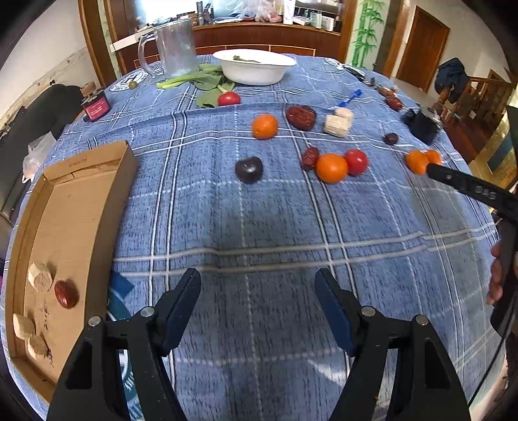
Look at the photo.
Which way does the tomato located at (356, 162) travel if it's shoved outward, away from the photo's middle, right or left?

right

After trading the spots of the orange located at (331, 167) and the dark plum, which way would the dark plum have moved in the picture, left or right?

right

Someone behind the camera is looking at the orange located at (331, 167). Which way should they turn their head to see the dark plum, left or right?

left

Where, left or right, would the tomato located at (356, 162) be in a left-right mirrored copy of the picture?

left

